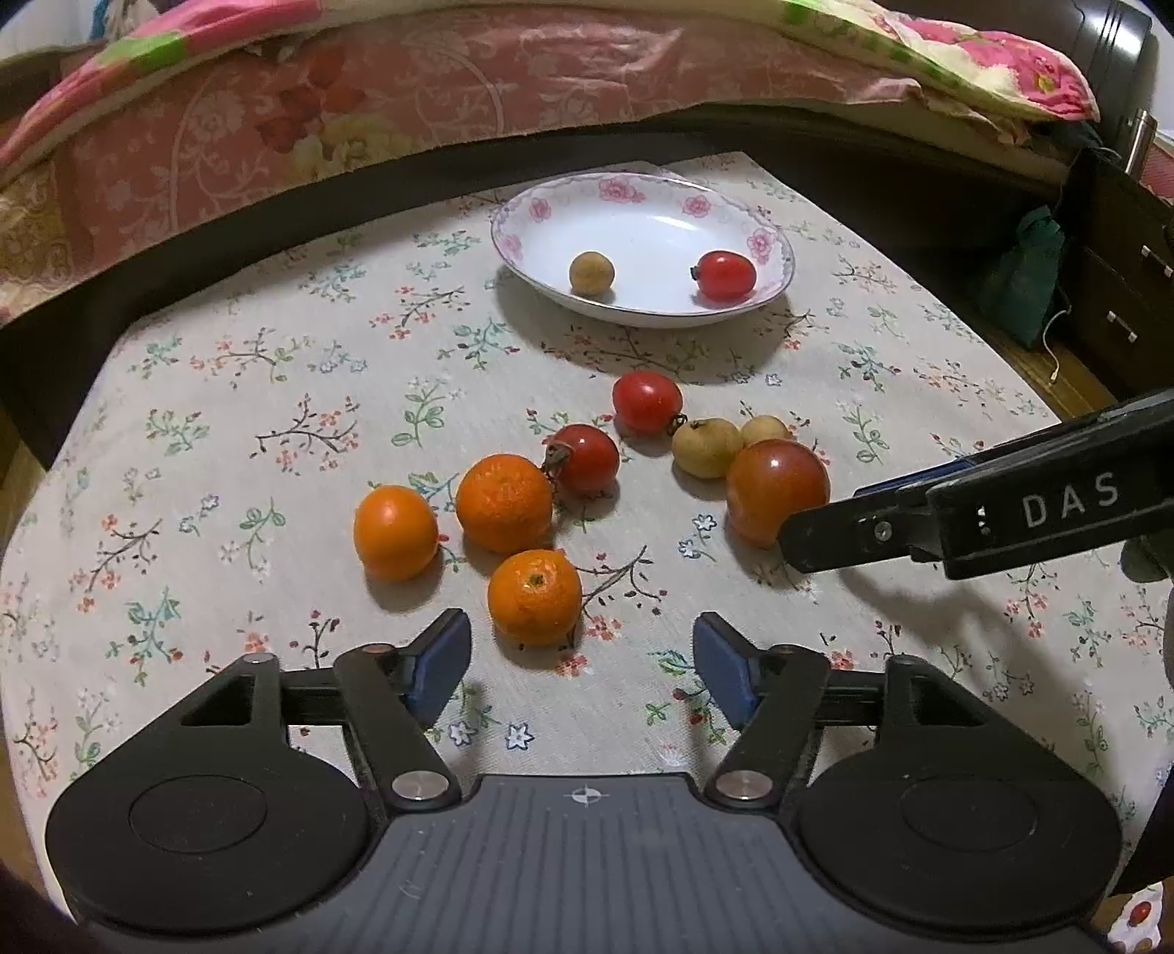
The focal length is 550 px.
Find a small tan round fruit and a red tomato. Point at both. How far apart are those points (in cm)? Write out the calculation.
Small tan round fruit: at (706, 445), depth ≈ 21.6 cm
Red tomato: at (727, 276), depth ≈ 28.1 cm
Offset in the image plane ≈ 10.6 cm
Depth offset = 28.1 - 21.6 = 6.5 cm
Total distance = √(offset in the image plane² + depth offset²) = √(10.6² + 6.5²) = 12.4 cm
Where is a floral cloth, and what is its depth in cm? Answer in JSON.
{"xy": [185, 534], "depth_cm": 19.5}
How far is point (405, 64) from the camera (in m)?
0.279
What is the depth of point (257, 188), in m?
0.282
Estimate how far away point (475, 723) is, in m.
0.166
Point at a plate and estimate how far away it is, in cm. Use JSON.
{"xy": [654, 227], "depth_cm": 34.6}
